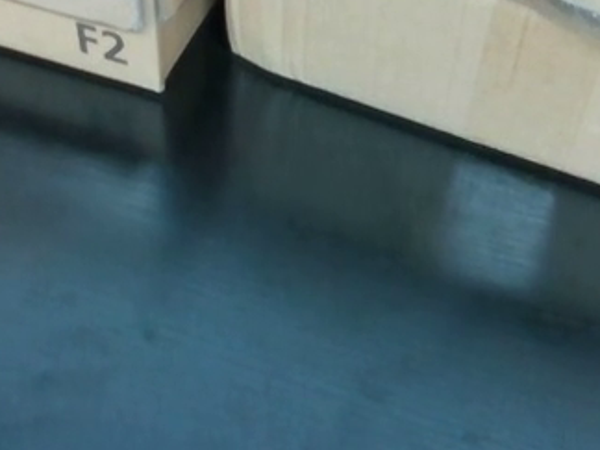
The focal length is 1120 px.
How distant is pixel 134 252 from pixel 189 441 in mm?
97

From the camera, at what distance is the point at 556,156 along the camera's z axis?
1.729 feet

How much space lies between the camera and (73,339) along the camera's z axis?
0.462 meters

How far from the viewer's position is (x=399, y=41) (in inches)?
20.36

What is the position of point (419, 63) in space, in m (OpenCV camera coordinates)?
(0.055, -0.074, 0.521)

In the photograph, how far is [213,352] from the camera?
1.515 ft

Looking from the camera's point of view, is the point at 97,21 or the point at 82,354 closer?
the point at 82,354

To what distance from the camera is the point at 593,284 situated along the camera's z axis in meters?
0.496

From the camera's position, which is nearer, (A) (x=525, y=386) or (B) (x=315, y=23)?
(A) (x=525, y=386)

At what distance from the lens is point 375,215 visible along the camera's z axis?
514 mm

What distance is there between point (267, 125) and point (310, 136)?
0.071ft

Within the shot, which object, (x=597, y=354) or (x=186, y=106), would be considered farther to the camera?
(x=186, y=106)

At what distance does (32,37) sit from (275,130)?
127mm

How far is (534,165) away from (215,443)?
0.211 m

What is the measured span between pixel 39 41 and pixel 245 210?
0.458ft

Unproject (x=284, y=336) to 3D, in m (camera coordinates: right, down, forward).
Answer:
(-0.007, 0.047, 0.469)

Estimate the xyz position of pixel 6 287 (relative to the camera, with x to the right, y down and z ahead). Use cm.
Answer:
(-12.4, 2.7, 47.7)

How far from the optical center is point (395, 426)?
44.4 centimetres

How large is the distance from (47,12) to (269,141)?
121 millimetres

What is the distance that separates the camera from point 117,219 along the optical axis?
1.654 ft

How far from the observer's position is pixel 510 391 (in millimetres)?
458
